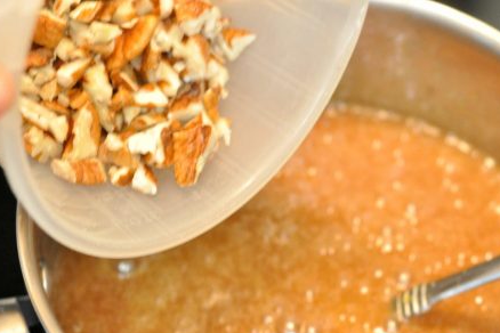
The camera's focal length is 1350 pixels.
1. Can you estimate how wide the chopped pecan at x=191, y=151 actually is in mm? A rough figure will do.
8 mm.
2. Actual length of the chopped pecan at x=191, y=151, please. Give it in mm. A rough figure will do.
15 mm.
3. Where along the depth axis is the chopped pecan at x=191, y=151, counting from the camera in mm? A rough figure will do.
280 mm.
